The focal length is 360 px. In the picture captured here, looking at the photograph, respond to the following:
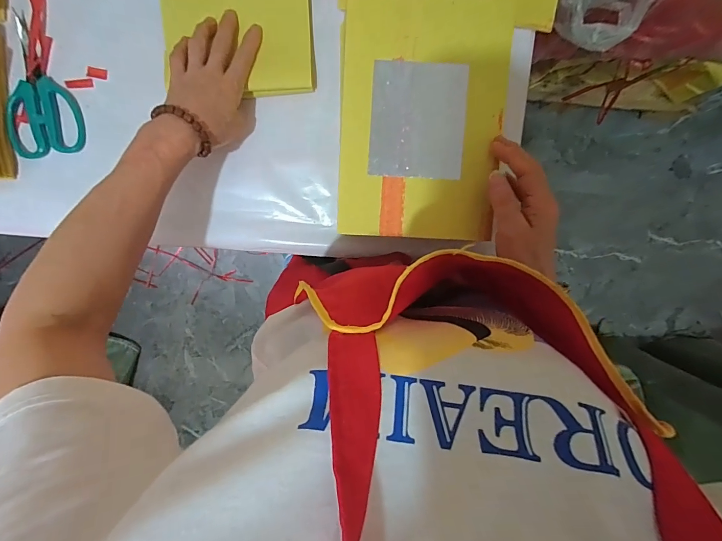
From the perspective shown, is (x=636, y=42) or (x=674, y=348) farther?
(x=674, y=348)

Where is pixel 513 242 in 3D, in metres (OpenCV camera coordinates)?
(0.136, -0.026, 0.336)

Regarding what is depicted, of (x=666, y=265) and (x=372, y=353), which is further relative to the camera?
(x=666, y=265)

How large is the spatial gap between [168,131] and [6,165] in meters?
0.248

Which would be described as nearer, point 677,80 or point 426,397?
point 426,397

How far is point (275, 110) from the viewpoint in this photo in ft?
1.322

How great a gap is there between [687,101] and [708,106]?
195 mm

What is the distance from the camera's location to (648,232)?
54.76 inches

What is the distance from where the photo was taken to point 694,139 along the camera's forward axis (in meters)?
1.345

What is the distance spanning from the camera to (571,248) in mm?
1432

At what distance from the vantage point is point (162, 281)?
1.341 meters

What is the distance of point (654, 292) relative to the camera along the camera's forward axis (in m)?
1.376

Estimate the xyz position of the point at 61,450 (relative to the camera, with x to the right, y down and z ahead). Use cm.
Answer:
(-14.5, 8.7, 17.0)

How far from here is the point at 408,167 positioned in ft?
1.165

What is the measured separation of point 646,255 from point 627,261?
8.4 cm

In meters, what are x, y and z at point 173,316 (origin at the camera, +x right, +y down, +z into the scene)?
(-0.720, 0.173, 1.354)

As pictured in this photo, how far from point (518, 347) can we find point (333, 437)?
0.112 m

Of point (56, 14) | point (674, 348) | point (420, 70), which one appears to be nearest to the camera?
point (420, 70)

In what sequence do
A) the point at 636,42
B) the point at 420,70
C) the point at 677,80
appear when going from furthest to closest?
1. the point at 677,80
2. the point at 636,42
3. the point at 420,70

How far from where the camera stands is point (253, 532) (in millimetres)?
137

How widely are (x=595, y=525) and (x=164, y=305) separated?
1.453 metres

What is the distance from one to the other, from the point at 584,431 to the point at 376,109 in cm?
29.6

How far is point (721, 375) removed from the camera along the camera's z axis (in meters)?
1.211
